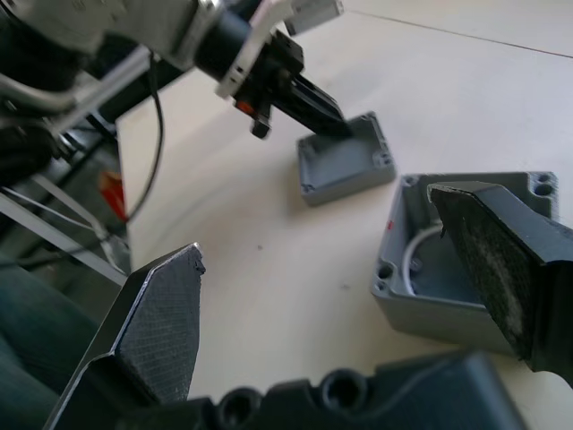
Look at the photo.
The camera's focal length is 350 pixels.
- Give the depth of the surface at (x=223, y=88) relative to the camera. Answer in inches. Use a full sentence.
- Judging by eye, the surface at (x=223, y=88) is 11.1 inches from the camera.
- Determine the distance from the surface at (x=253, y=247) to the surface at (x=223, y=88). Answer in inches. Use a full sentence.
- In the real scene, the surface at (x=253, y=247) and the surface at (x=223, y=88) are separated by 5.3 inches, point to point.
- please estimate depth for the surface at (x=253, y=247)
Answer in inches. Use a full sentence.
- The surface at (x=253, y=247) has a depth from the camera of 11.9 inches.
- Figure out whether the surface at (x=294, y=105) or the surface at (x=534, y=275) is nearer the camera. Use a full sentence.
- Of the surface at (x=294, y=105) and the surface at (x=534, y=275), the one nearer the lens is the surface at (x=534, y=275).
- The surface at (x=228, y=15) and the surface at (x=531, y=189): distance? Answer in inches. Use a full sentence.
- The straight-line distance between the surface at (x=228, y=15) and the surface at (x=531, y=189) is 9.2 inches.
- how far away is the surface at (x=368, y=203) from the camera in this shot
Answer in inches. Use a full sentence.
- From the viewpoint of this photo, the surface at (x=368, y=203) is 11.0 inches away.
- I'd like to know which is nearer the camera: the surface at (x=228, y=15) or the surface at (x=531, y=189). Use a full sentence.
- Looking at the surface at (x=228, y=15) and the surface at (x=531, y=189), the camera sits closer to the surface at (x=531, y=189).
